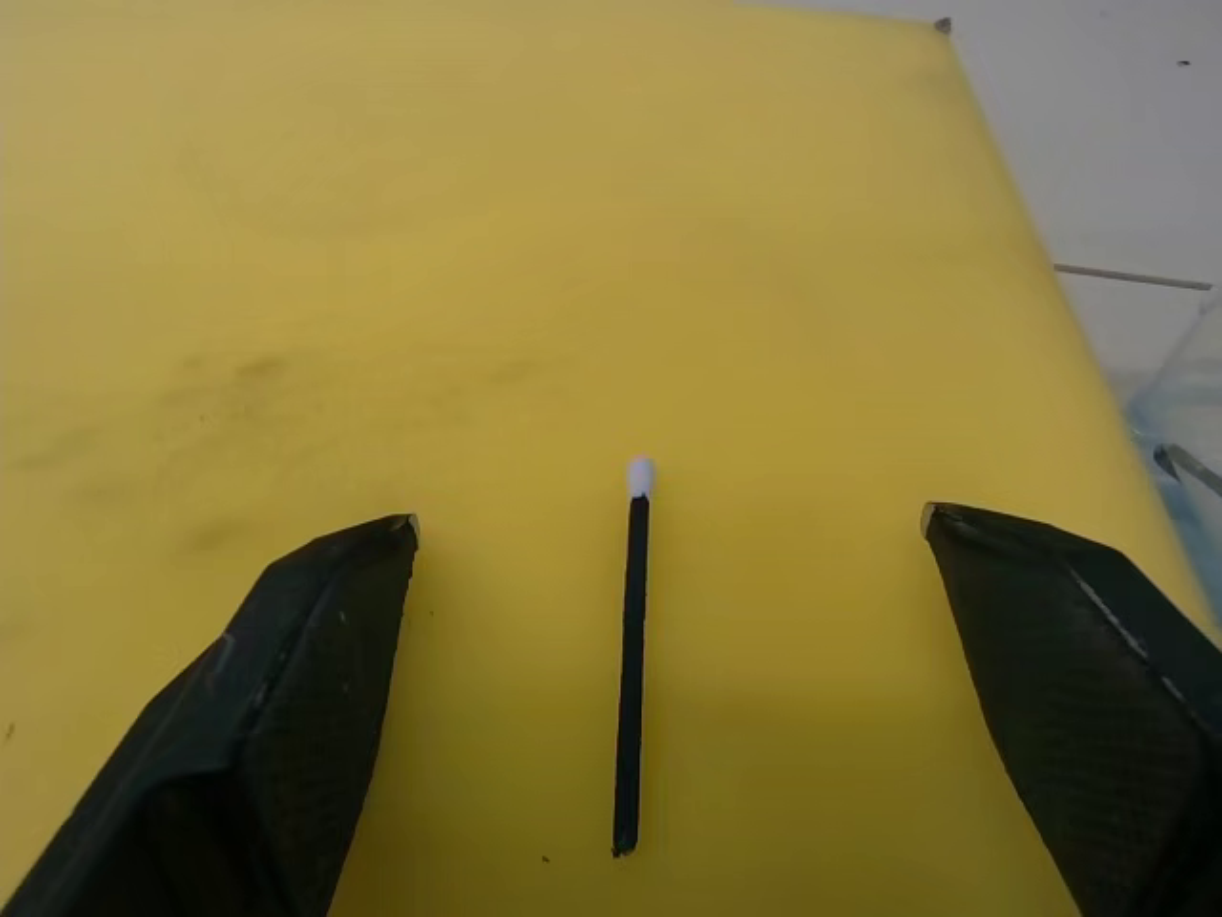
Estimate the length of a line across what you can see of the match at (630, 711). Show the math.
Physical size ≈ 5.1 cm
Edges: (625, 855), (641, 458)
Size in the image = √((641 - 625)² + (855 - 458)²) = 397 px
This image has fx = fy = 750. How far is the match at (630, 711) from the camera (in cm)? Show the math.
Distance from the camera = focal length · physical size / size in the image = 750 · 5.1 / 397 = 9.6 cm
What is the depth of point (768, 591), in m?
0.100
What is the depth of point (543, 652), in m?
0.095
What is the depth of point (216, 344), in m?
0.122
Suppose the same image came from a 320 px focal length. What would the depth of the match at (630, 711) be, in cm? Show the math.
Distance from the camera = focal length · physical size / size in the image = 320 · 5.1 / 397 = 4.1 cm
